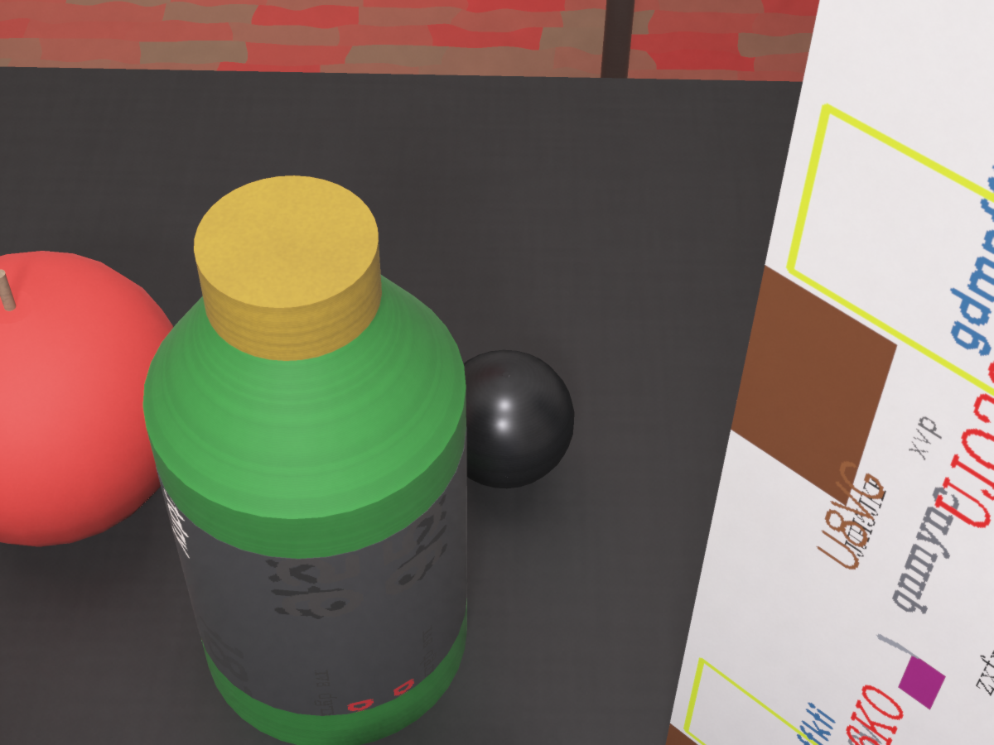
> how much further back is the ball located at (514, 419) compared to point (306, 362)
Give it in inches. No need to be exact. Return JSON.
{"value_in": 4}
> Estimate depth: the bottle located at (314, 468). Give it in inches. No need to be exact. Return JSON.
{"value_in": 11}
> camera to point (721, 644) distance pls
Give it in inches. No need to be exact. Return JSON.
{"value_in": 11}
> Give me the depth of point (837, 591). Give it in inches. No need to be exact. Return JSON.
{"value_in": 10}
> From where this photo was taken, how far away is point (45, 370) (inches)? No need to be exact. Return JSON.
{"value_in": 13}
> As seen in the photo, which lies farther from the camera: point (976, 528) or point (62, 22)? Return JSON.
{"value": "point (62, 22)"}
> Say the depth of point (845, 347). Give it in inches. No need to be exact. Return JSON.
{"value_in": 8}
